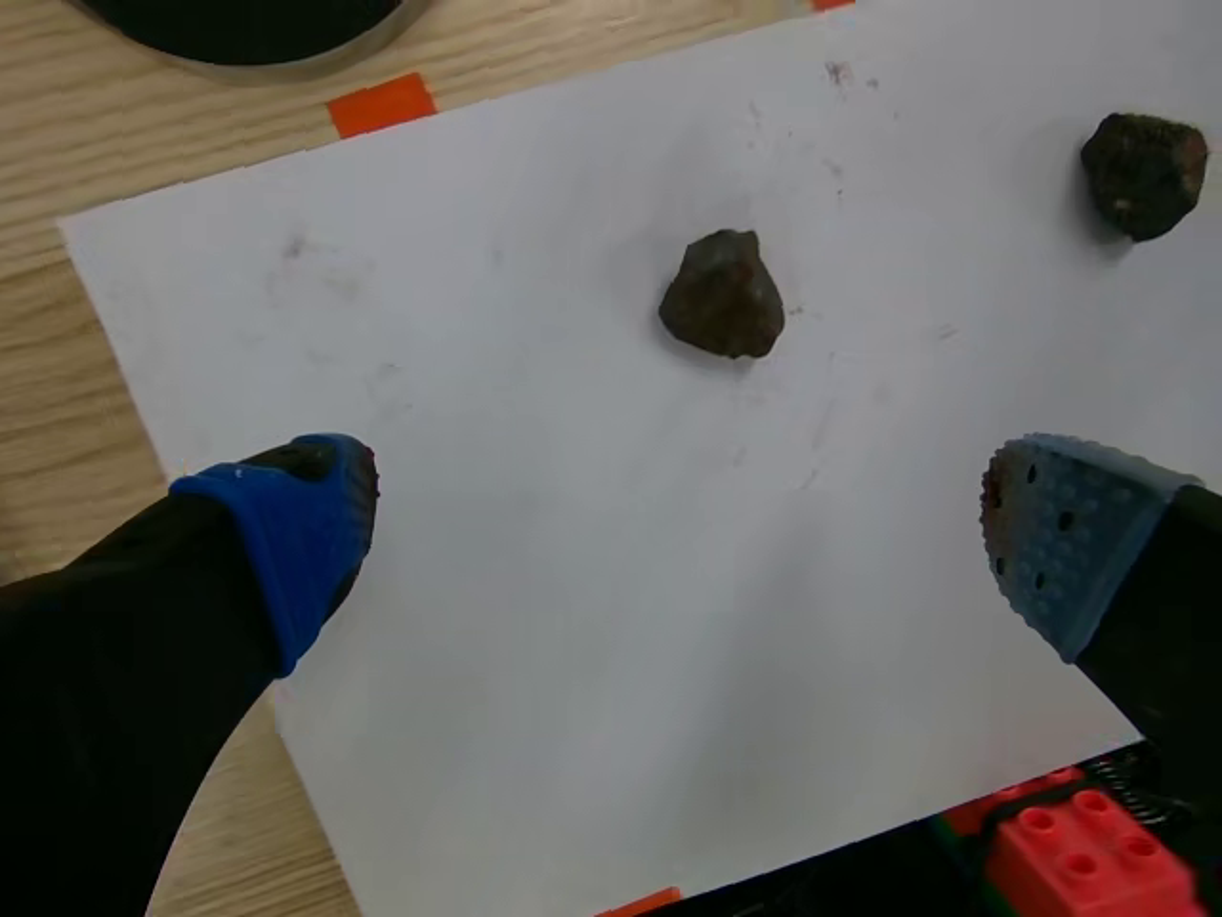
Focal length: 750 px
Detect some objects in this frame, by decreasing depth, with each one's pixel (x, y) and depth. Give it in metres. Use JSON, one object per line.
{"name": "red toy brick", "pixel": [1081, 856], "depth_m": 0.204}
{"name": "white paper sheet", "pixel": [684, 386], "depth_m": 0.173}
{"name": "brown rock", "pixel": [1146, 174], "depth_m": 0.160}
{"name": "brown rock", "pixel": [722, 300], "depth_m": 0.151}
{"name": "orange tape piece", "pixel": [405, 98], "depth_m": 0.150}

